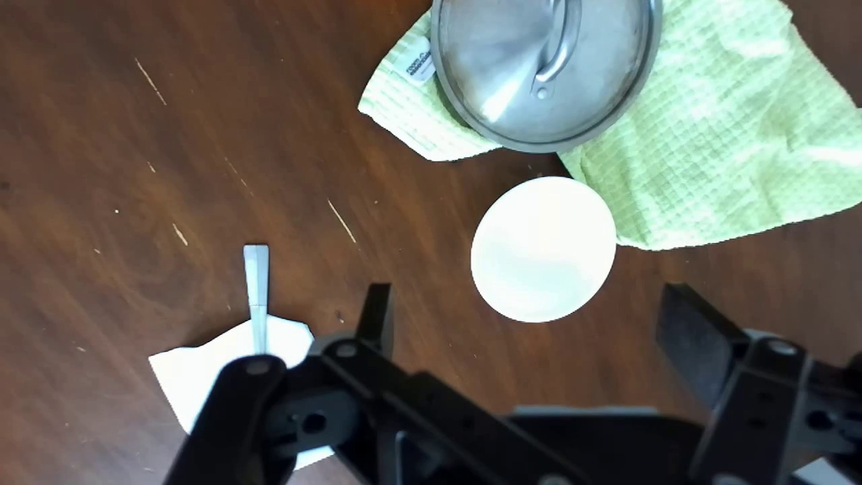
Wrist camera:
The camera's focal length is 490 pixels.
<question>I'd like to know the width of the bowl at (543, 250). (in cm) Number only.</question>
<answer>13.9</answer>
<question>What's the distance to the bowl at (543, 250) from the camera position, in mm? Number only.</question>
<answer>470</answer>
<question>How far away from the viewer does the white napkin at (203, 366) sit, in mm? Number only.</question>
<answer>441</answer>
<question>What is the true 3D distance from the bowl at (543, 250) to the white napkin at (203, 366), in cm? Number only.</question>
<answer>32.8</answer>
